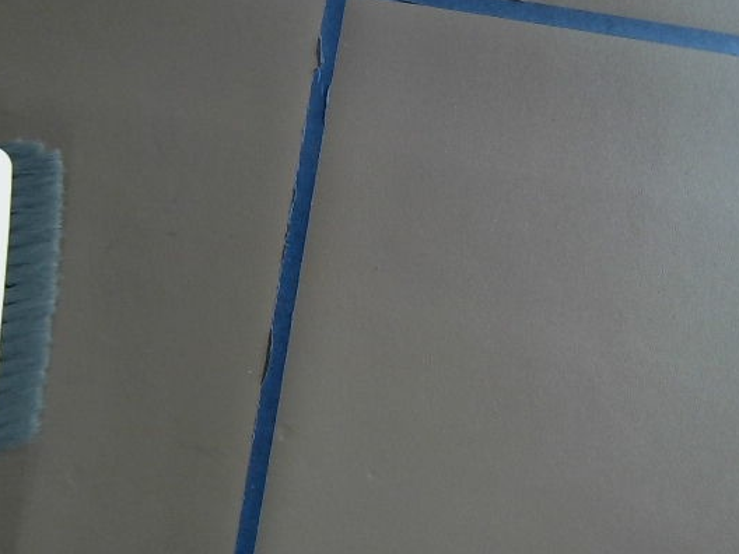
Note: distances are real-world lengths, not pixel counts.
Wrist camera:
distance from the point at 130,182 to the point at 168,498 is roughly 162 mm
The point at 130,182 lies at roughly 331 mm from the camera.
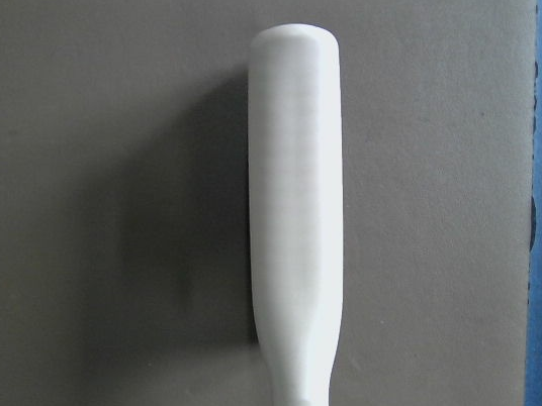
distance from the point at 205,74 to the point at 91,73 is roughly 65 mm
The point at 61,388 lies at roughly 256 mm from the camera.
